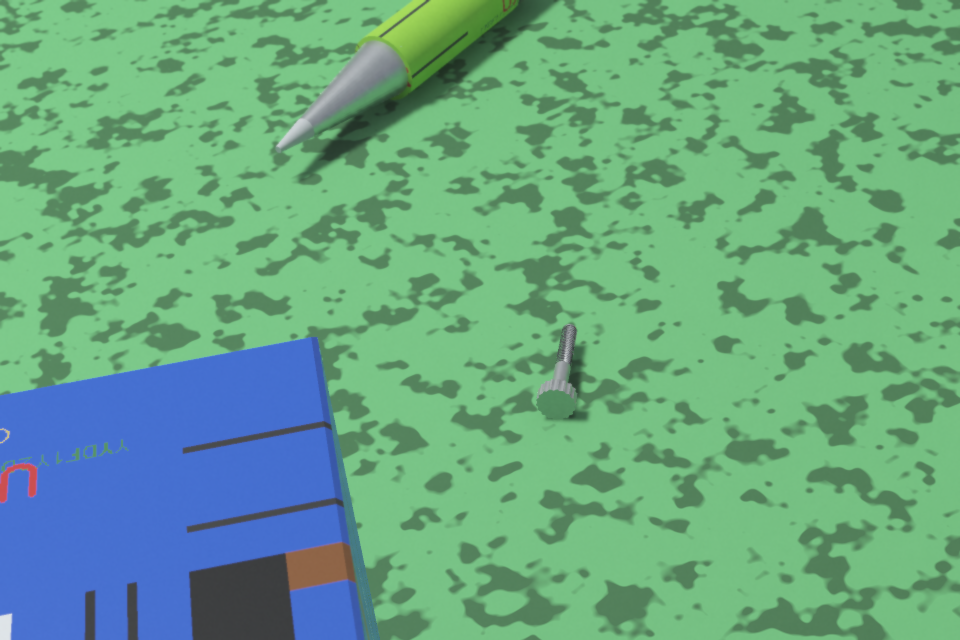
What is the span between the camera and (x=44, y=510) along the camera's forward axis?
0.703ft

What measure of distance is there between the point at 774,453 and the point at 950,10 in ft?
0.528

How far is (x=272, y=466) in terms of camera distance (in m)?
0.216

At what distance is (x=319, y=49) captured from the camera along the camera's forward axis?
17.44 inches

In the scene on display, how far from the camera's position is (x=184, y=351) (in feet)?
1.155

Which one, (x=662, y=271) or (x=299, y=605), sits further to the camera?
(x=662, y=271)

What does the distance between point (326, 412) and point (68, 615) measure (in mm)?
42

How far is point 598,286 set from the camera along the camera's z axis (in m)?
0.354

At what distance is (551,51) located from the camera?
43.0cm

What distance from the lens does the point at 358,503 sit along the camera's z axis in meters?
0.312

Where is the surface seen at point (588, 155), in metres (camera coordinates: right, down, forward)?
(0.024, -0.036, 0.392)

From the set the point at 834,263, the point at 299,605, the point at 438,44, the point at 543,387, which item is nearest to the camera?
the point at 299,605

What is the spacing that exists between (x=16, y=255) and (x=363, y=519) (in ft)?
0.394

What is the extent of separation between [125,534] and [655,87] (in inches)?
9.13

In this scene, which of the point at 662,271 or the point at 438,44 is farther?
the point at 438,44

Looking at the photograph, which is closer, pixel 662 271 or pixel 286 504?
pixel 286 504

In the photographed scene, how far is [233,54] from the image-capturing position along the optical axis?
446 millimetres

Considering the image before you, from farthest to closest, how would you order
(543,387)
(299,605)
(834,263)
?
(834,263)
(543,387)
(299,605)

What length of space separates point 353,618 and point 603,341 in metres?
0.153

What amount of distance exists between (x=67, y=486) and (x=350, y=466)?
4.20 inches

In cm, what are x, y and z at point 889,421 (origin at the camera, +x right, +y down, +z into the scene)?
(7.2, 1.8, 31.4)

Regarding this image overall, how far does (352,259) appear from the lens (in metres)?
0.371

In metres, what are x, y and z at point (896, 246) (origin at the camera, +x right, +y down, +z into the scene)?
(0.082, -0.015, 0.354)
